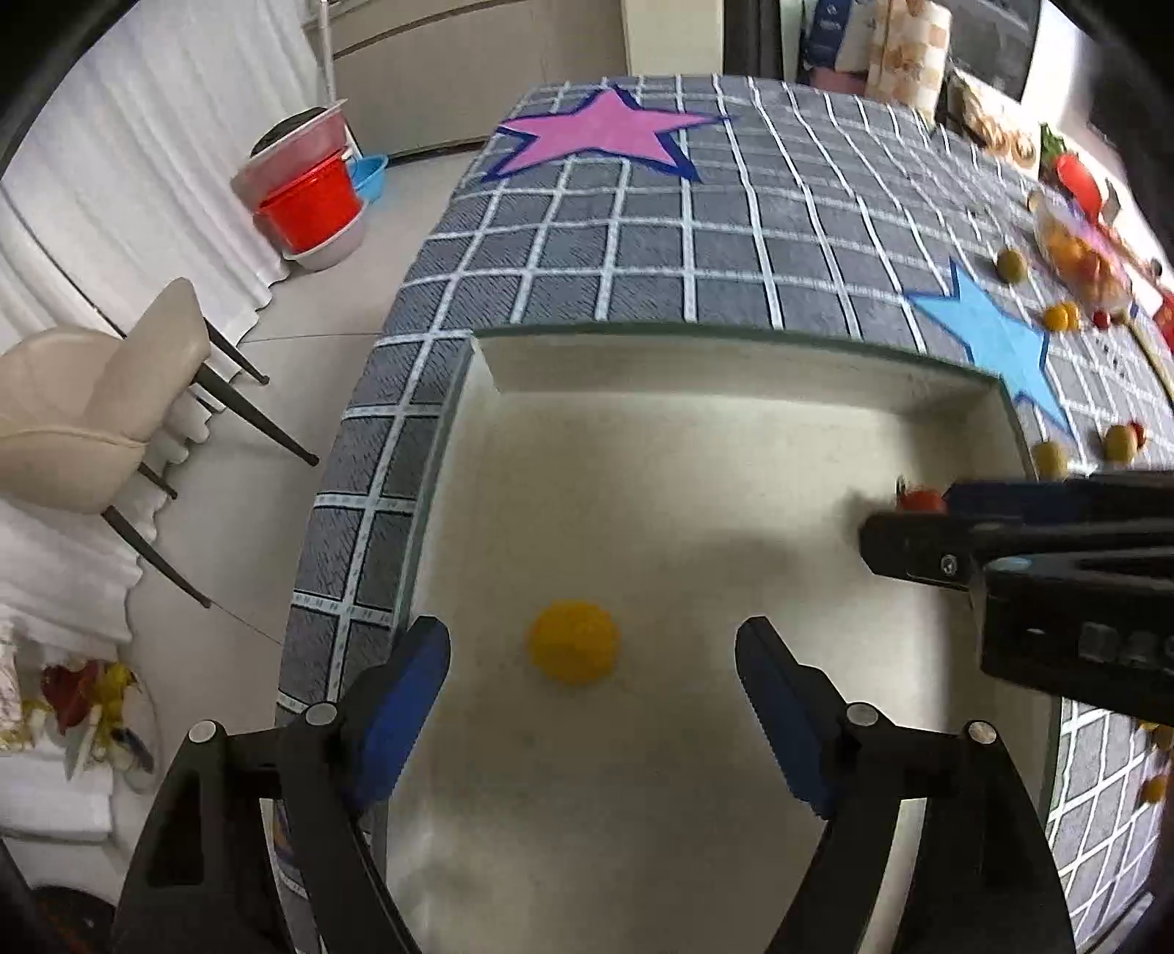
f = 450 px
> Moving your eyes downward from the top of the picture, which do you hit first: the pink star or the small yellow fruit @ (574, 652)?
the pink star
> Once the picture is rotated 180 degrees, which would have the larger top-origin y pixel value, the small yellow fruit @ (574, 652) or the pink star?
the pink star
